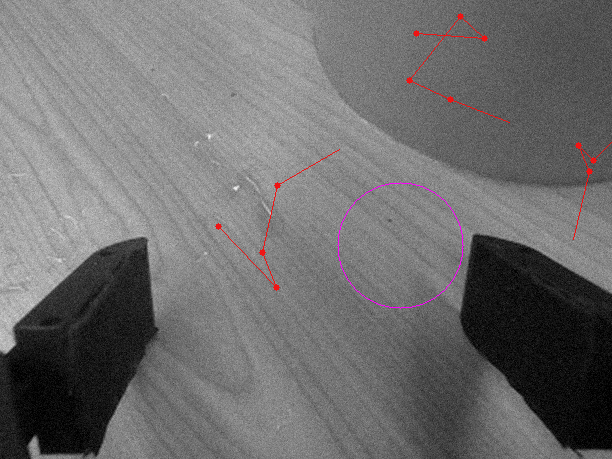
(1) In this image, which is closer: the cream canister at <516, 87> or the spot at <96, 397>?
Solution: spot at <96, 397>
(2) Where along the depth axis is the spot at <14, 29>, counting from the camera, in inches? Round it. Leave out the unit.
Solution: 6
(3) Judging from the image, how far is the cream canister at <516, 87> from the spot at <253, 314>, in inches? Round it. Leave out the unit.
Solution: 3
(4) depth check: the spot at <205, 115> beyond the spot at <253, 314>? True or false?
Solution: true
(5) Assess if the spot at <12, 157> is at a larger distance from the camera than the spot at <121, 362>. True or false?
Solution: true
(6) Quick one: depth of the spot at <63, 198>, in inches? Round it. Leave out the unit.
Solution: 5
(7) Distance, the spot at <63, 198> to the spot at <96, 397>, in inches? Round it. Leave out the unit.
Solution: 3
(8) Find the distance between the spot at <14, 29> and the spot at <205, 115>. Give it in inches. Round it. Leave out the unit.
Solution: 4
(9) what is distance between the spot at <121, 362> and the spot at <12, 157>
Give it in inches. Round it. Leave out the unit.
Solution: 4
